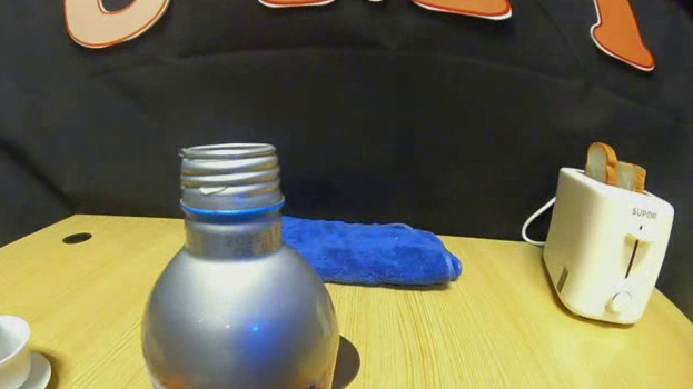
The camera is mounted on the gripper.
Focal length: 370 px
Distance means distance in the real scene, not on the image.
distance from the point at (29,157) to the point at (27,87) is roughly 154 millimeters
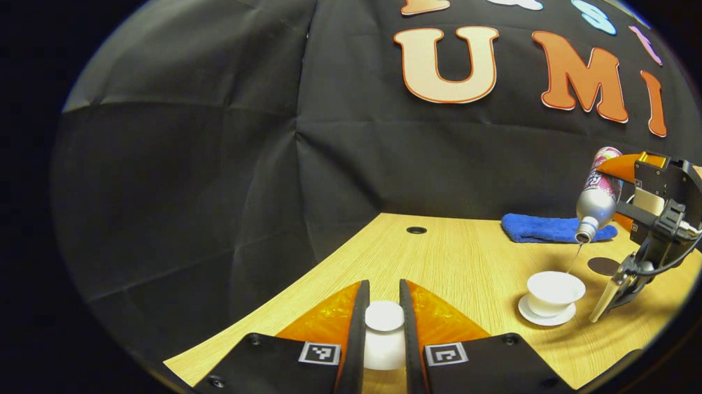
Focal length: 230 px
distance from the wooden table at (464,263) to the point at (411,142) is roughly 412 millimeters
